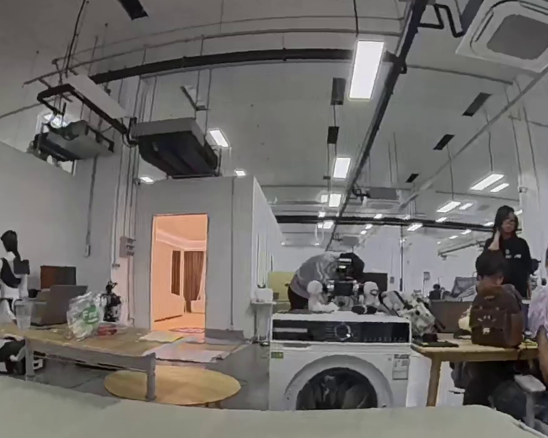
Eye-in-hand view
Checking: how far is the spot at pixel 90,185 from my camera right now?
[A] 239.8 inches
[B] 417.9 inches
[A]

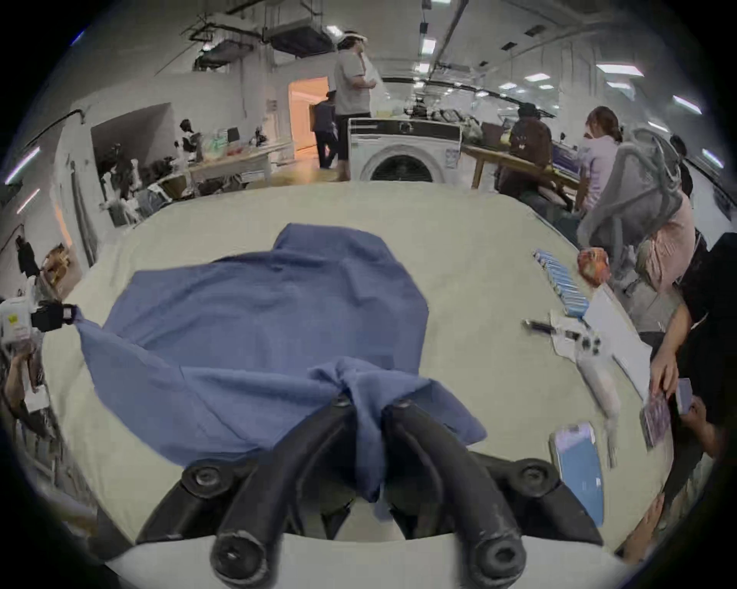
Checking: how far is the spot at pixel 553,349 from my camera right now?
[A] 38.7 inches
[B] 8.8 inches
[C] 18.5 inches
[B]

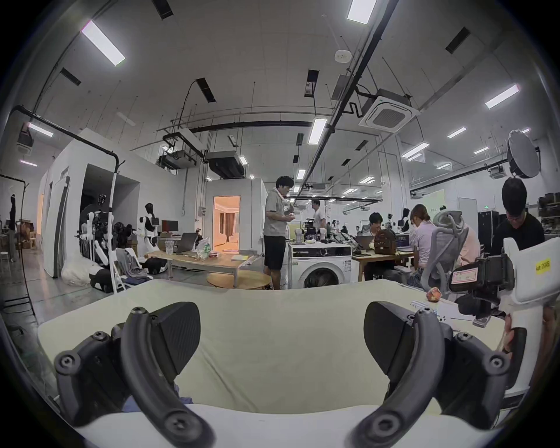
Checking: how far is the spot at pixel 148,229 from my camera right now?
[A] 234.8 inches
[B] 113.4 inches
[B]

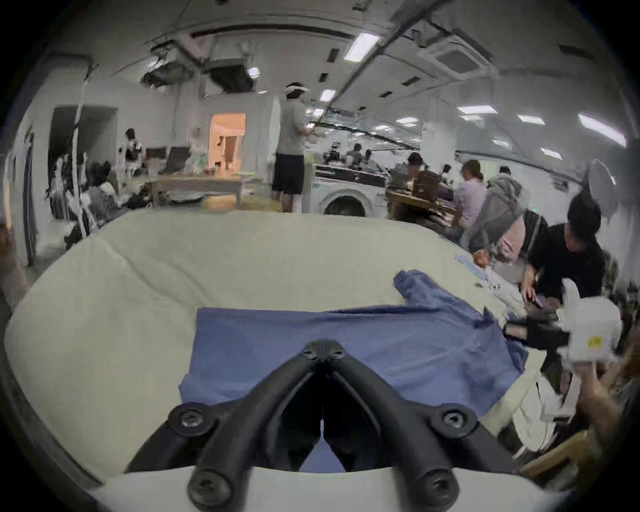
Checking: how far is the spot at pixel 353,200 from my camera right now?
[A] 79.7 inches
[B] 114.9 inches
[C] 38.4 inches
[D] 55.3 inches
[D]

